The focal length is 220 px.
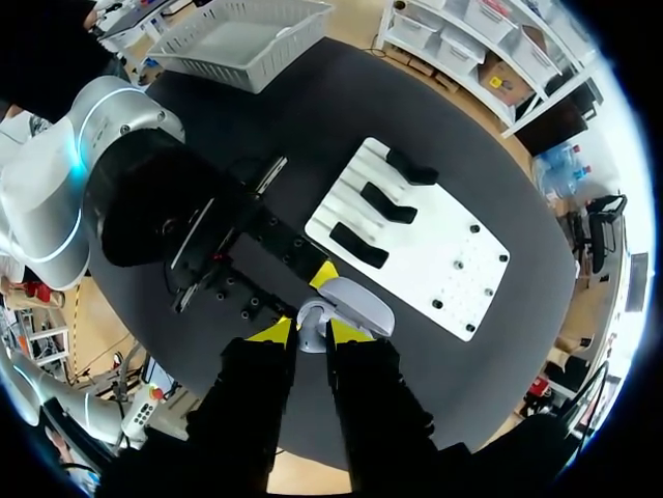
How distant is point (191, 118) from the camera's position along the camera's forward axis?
281mm

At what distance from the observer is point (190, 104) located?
284 mm

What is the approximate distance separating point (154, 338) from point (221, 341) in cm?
13.4

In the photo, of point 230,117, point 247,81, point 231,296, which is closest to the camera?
point 231,296

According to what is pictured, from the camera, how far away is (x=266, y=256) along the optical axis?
0.265 m

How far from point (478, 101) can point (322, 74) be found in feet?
5.416

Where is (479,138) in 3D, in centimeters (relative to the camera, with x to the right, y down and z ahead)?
(28.1, -18.1, 27.5)

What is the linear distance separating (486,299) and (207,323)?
40.7cm

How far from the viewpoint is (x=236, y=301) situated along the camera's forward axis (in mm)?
130

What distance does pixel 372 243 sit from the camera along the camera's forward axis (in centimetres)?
26.0

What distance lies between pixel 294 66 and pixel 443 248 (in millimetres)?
373

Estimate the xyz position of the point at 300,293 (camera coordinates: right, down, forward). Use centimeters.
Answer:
(-2.1, 6.2, 26.3)

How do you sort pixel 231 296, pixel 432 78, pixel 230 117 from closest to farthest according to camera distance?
pixel 231 296 → pixel 230 117 → pixel 432 78

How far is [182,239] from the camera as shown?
11.8cm

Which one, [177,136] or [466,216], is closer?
[177,136]

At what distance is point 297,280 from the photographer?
26.4 cm

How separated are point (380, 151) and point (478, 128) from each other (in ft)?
0.732

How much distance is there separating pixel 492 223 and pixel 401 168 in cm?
18.3

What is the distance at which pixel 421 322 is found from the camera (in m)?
0.258

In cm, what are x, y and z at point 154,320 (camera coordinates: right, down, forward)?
(-25.8, 12.3, 25.9)

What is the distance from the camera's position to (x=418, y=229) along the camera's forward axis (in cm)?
26.0

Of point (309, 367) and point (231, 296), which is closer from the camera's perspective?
point (231, 296)

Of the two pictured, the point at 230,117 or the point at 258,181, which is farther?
the point at 230,117
